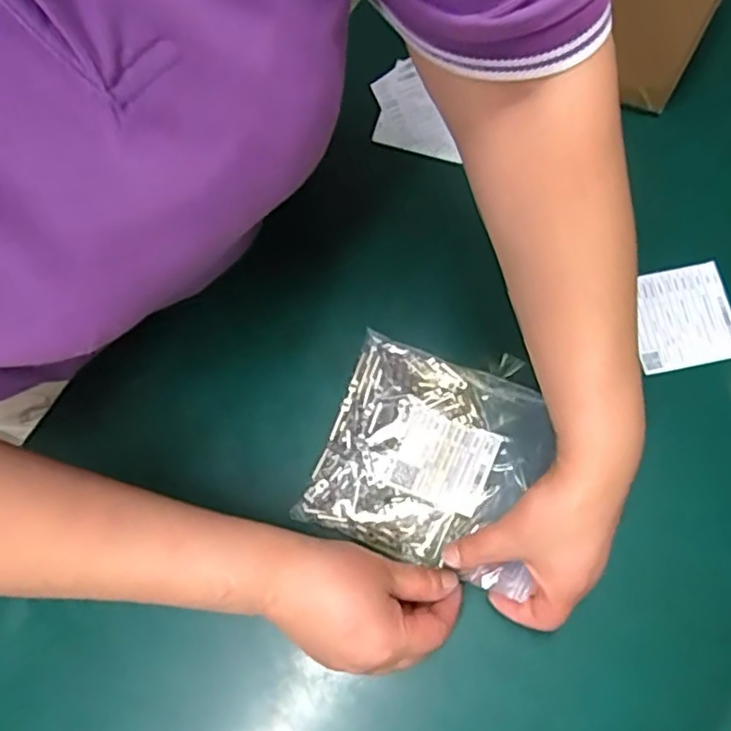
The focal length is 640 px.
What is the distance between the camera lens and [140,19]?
21.8 cm

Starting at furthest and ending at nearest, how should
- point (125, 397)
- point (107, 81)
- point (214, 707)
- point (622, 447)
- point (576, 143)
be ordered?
point (125, 397) → point (214, 707) → point (622, 447) → point (576, 143) → point (107, 81)

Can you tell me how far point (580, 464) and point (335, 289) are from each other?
0.250 m

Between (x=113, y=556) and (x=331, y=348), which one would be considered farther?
(x=331, y=348)

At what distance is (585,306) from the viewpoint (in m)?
0.304

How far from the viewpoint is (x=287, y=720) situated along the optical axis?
398mm

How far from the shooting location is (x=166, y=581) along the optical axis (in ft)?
1.049

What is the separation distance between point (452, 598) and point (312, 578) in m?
0.098

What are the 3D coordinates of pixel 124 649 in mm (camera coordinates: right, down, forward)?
(-153, 190, 420)

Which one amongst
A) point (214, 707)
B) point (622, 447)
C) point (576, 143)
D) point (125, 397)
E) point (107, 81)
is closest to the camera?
point (107, 81)

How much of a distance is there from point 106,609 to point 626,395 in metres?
0.356

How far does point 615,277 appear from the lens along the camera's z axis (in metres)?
0.302

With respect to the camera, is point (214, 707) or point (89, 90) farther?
point (214, 707)

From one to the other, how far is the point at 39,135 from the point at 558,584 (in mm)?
311

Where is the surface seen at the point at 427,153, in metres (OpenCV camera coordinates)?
(0.056, -0.163, 0.528)

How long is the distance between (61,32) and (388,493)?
29.9cm

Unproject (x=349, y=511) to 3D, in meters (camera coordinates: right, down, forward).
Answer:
(-0.007, 0.103, 0.423)

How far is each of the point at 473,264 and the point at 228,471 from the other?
23.7 cm

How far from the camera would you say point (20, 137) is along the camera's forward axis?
21.7 centimetres

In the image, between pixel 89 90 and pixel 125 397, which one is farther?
pixel 125 397

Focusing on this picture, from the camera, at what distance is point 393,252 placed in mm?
508

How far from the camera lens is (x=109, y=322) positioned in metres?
0.281

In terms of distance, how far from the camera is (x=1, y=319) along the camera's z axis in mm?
247
